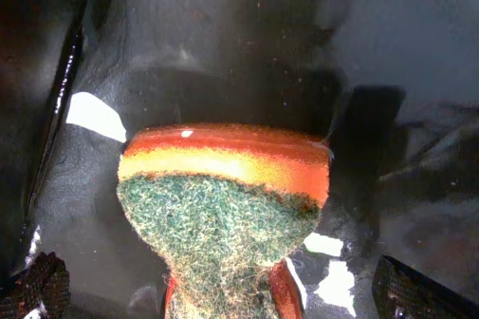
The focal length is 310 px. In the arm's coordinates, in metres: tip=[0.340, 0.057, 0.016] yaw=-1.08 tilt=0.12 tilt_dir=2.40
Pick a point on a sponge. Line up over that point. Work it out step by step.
Sponge: at (223, 188)
Spot straight below the gripper: (218, 274)
Error right in the picture: about 0.001 m
Error up in the picture: about 0.034 m
Picture right, in the arm's axes = (cos(yaw), sin(yaw)) = (cos(-1.08), sin(-1.08)) = (0.471, -0.882)
Picture up, in the arm's axes = (-sin(yaw), cos(yaw)) = (0.882, 0.471)
Move = error right * picture right + error up * picture up = 0.001 * (0.471, -0.882) + 0.034 * (0.882, 0.471) = (0.030, 0.015) m
Target = tip + move = (0.340, 0.057) + (0.030, 0.015) = (0.370, 0.072) m
Distance to move = sqrt(0.030^2 + 0.015^2) = 0.034 m
Lined up already (within 0.02 m)? 0.034 >= 0.02, so no
